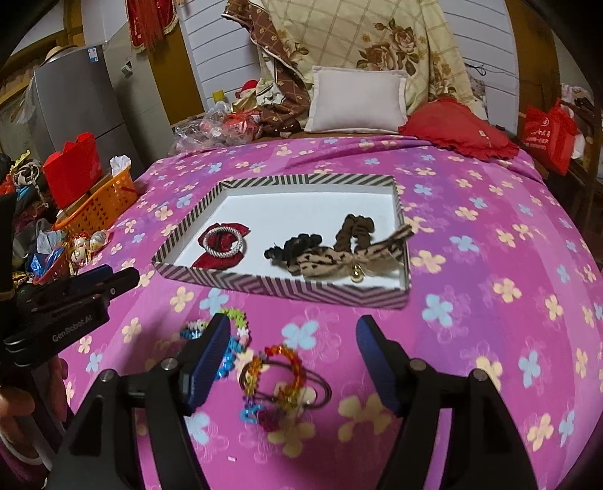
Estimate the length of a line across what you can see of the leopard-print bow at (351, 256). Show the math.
Physical size ≈ 12.8 cm
Opposite edges: (291, 273), (404, 242)
Size in the image = √((404 - 291)² + (273 - 242)²) = 117 px
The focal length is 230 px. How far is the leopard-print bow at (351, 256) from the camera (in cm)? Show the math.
Distance = focal length · physical size / size in the image = 230 · 12.8 / 117 = 25.2 cm
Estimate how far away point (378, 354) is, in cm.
8.6
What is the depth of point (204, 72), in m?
0.931
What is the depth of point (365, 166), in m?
0.436
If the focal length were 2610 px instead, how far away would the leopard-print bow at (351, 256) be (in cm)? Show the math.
Distance = focal length · physical size / size in the image = 2610 · 12.8 / 117 = 285.5 cm
